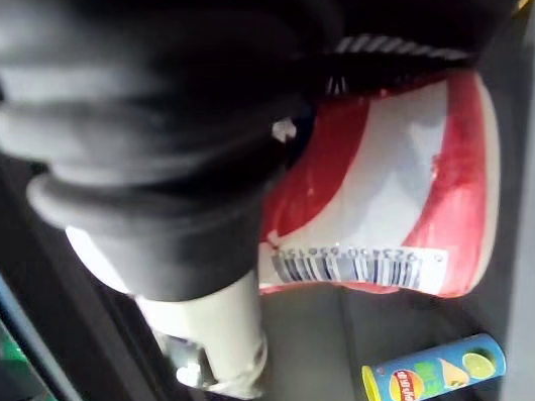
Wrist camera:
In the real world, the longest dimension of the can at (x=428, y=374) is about 21.7 centimeters.
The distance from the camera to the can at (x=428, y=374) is 46.7 centimeters.
